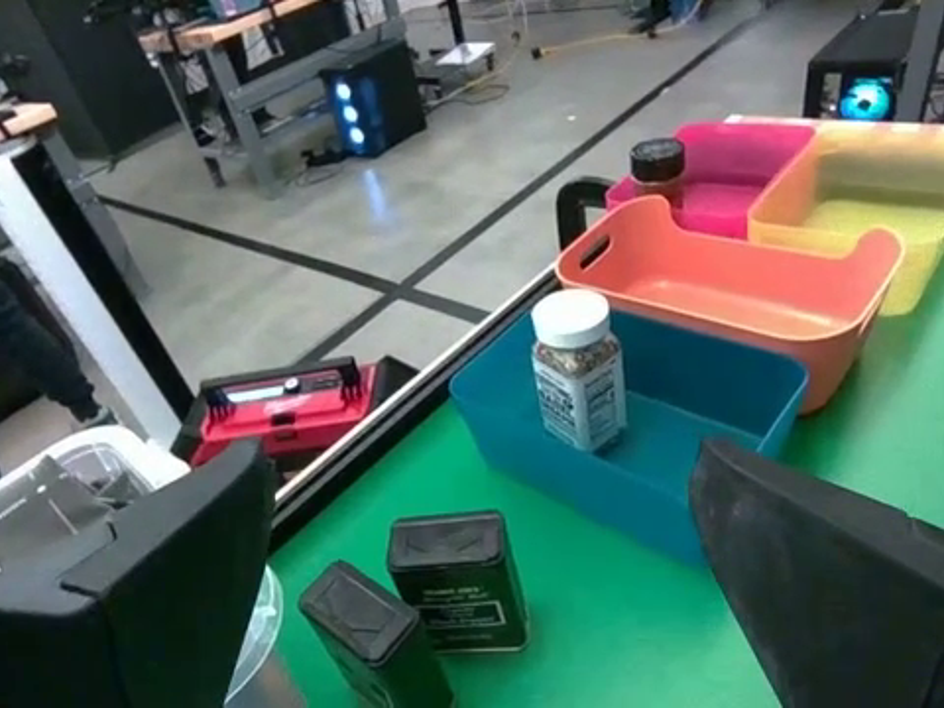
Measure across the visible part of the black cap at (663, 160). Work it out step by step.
Real span ≈ 4.1 cm
Edges: (632, 160), (683, 160)
Span in pixels = 683 - 632 = 51 px
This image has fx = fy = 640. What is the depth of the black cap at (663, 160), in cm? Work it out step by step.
Distance = focal length · real span / span in pixels = 640 · 4.1 / 51 = 51.5 cm
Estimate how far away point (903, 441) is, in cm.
38.6
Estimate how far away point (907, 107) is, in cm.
163.9
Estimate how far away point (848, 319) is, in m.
0.455
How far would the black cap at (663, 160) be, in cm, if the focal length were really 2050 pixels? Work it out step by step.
Distance = focal length · real span / span in pixels = 2050 · 4.1 / 51 = 164.8 cm
